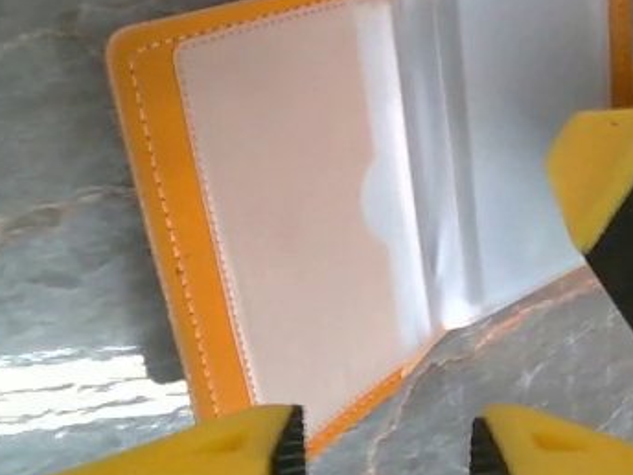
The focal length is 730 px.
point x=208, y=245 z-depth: 16.2 cm
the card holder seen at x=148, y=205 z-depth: 15.4 cm
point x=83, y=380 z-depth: 16.9 cm
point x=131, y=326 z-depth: 17.0 cm
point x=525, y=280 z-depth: 20.9 cm
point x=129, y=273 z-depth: 16.5 cm
